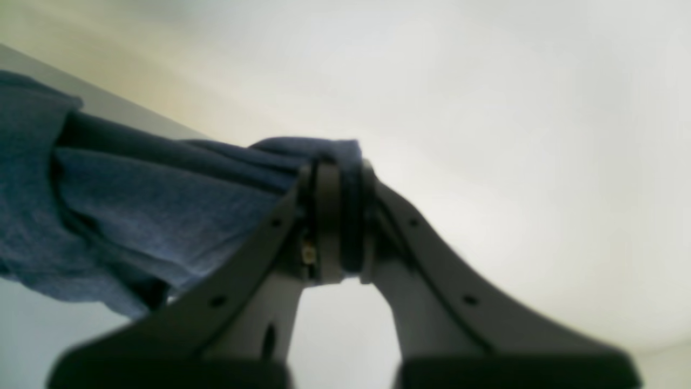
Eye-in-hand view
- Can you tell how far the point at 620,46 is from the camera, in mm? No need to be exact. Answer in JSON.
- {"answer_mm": 326}
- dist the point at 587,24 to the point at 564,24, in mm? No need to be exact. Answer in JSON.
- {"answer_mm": 22}
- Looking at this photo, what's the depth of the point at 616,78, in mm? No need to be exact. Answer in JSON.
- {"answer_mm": 347}
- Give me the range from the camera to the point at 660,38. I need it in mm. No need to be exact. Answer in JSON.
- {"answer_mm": 312}
